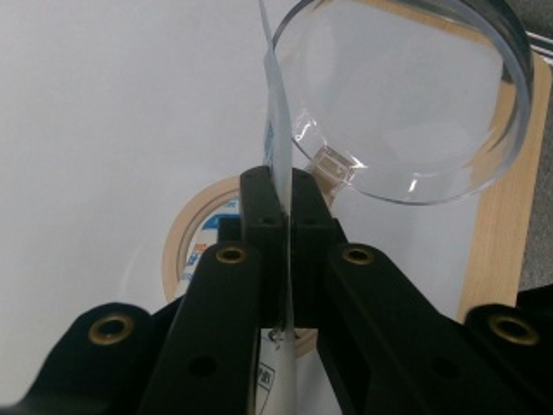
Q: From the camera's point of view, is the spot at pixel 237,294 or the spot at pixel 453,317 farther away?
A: spot at pixel 453,317
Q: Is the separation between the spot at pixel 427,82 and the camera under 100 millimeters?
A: Nope.
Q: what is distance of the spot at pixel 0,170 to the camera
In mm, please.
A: 239
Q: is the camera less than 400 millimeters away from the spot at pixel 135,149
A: Yep.
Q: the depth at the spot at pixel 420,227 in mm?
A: 272
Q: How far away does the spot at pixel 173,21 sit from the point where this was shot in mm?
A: 283
